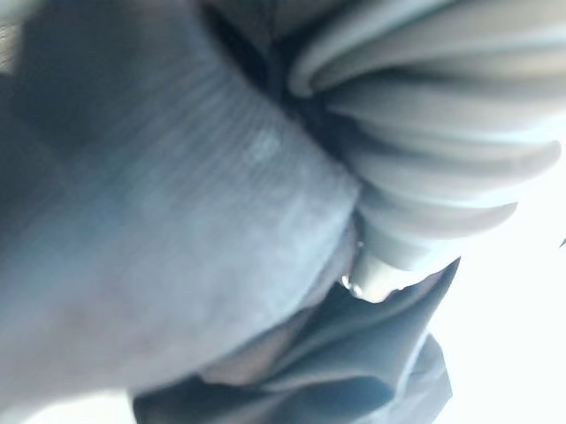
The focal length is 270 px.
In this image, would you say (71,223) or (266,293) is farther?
(266,293)

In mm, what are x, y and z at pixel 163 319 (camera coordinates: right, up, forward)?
(-38, -30, 80)

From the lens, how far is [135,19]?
0.056 meters

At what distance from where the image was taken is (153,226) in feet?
0.241

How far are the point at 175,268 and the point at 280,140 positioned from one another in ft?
0.157

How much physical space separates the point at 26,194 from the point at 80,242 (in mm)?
16

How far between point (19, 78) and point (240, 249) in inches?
2.58

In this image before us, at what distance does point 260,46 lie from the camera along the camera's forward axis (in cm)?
6.4

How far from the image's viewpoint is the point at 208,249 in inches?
3.18

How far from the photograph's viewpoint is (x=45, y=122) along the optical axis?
60 mm

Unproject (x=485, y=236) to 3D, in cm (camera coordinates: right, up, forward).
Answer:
(6.0, -0.5, 8.3)

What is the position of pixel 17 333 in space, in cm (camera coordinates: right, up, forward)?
(-6.8, -2.8, 6.6)

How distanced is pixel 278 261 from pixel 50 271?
59 mm

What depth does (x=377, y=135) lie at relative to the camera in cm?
7.3

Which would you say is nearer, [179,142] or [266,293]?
[179,142]

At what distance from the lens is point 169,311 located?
81mm

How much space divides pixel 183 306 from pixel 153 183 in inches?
1.52

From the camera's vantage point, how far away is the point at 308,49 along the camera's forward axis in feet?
0.202

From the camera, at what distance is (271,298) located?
0.295 ft

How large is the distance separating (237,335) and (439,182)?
0.245 ft
